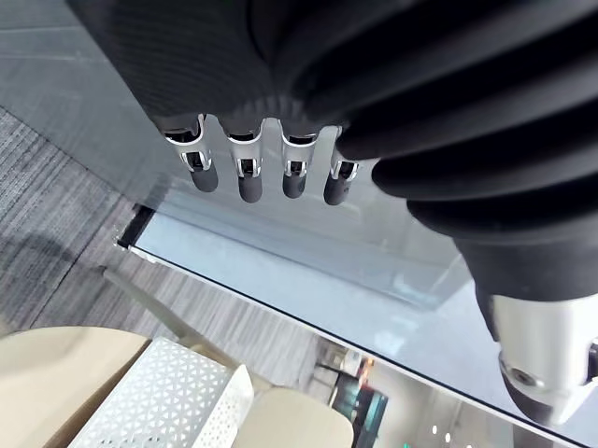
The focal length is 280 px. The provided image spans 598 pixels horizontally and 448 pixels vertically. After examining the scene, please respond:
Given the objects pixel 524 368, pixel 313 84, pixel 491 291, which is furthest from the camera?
pixel 524 368

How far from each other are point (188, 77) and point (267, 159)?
29.4cm

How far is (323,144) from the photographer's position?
28.2cm

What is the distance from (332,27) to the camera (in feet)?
0.157

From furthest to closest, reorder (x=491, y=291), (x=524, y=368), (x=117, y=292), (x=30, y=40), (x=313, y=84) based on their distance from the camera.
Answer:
(x=117, y=292) > (x=30, y=40) > (x=524, y=368) > (x=491, y=291) > (x=313, y=84)

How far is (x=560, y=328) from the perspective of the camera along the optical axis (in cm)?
9.2

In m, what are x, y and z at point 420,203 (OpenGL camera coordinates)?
(0.032, 0.009, -0.078)

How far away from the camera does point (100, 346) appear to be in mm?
363

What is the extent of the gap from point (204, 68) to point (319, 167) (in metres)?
0.267

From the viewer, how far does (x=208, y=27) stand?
0.188 ft

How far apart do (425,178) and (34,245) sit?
34.84 inches

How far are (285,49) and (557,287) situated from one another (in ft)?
0.302

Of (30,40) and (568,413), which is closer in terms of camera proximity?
(568,413)

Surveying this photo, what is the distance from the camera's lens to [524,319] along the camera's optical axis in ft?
0.312

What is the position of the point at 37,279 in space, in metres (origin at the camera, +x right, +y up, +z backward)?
(-0.650, -0.110, -0.682)

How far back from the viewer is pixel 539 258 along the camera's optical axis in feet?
0.237

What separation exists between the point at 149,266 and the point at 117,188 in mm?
304

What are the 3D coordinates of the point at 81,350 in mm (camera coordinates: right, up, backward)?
(-271, -141, -341)

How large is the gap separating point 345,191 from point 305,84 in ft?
0.337

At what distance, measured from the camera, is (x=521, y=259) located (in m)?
0.076

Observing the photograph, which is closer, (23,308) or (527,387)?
(527,387)

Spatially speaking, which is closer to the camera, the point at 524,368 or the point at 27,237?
the point at 524,368

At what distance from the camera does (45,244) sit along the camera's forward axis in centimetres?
67.5
